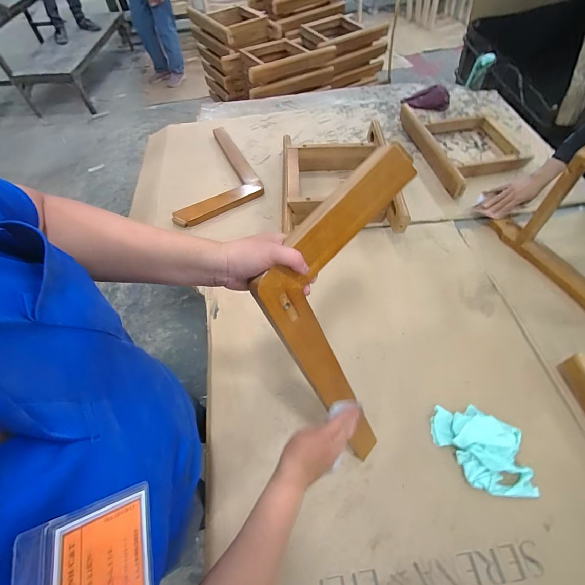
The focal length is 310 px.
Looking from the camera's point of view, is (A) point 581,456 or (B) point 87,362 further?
(A) point 581,456

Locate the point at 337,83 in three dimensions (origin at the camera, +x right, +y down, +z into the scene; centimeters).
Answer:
(24.9, -114.6, 169.0)

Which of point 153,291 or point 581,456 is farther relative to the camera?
point 153,291

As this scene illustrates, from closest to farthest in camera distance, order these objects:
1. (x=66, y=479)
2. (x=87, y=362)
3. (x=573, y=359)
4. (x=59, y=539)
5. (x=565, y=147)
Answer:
(x=59, y=539), (x=66, y=479), (x=87, y=362), (x=573, y=359), (x=565, y=147)

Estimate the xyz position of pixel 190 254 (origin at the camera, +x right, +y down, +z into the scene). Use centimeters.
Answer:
(-11.7, -4.4, 35.3)

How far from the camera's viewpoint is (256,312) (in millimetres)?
769

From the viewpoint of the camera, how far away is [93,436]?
217 mm

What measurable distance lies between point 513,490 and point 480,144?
1.097m

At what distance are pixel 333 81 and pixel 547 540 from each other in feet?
6.418

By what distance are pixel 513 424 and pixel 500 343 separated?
0.176 meters

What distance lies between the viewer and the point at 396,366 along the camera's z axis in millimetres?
690

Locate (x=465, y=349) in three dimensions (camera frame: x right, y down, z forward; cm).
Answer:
(39.6, 13.1, 70.5)

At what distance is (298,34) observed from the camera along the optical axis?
66.39 inches

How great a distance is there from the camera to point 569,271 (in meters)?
0.781

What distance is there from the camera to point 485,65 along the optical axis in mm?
1753

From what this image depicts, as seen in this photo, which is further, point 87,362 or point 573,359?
point 573,359

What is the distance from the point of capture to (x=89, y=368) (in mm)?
231

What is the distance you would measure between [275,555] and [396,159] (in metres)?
0.519

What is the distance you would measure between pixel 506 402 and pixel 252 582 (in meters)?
0.585

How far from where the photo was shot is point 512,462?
56.3cm

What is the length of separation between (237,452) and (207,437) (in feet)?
0.240

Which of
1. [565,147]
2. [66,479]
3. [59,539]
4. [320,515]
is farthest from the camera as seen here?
[565,147]

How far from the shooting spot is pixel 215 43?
1801 millimetres
